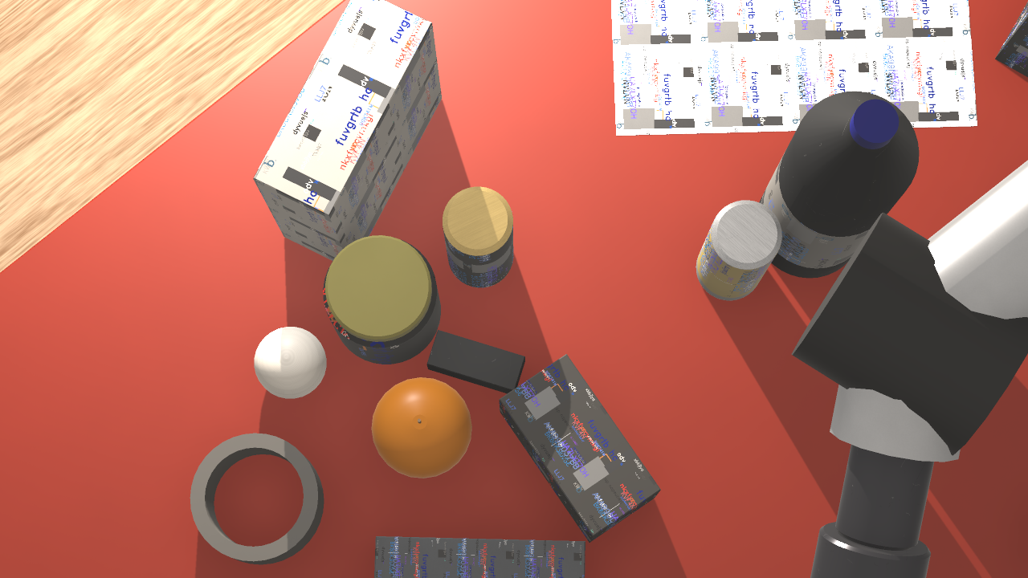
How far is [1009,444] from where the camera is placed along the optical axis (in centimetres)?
158.3

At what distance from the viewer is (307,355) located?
1545mm

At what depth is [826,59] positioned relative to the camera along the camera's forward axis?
64.70 inches

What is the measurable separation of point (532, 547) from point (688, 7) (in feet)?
1.533

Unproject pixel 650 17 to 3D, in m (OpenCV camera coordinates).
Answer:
(0.114, -0.226, 1.651)

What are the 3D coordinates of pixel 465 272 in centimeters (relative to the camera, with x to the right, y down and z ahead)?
(-3.8, -1.3, 155.3)

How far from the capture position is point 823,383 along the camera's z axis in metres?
1.593

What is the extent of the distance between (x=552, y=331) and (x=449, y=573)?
0.213 meters

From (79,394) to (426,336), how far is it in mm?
285

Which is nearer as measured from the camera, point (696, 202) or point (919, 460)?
point (919, 460)

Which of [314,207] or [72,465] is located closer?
[314,207]

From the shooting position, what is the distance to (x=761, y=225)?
1.480 meters

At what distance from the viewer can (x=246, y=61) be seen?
2330 millimetres

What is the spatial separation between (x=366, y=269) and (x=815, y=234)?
336 mm

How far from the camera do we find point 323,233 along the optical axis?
1.503 metres

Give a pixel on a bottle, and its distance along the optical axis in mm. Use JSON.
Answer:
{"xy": [839, 180], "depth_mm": 1360}

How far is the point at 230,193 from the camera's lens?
5.324ft

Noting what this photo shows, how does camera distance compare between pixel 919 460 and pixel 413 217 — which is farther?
pixel 413 217
